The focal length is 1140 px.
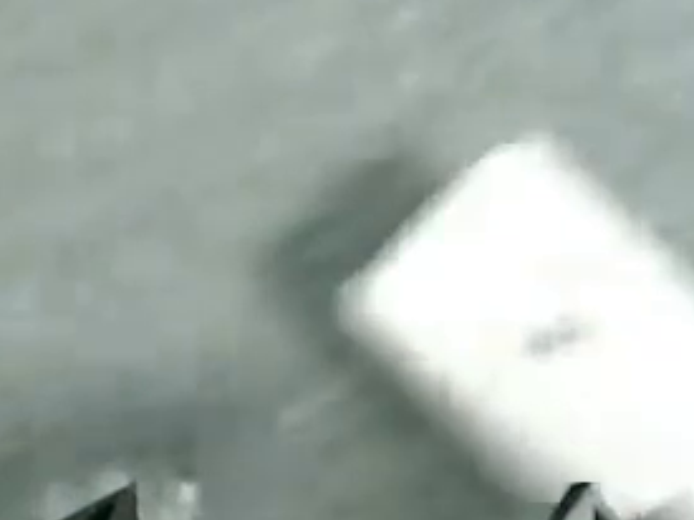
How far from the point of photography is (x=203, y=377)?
17.0cm

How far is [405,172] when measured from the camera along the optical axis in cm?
17.6

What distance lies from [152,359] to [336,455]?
0.031 meters

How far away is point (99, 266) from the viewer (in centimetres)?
17.1

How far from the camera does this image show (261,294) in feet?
0.564

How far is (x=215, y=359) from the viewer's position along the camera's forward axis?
17.0cm

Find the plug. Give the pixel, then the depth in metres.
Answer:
(556, 331), 0.170 metres

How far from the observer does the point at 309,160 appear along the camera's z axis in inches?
6.88

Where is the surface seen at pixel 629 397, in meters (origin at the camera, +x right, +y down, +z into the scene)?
(0.040, 0.020, 0.169)

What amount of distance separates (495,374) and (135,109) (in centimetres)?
6.7

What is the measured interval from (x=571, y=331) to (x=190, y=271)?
0.056 m

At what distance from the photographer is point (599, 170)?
17.8 centimetres

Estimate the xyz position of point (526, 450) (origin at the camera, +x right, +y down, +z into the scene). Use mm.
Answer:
(26, 28, 171)

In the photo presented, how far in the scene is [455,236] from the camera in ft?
0.561

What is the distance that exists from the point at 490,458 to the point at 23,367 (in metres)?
0.071
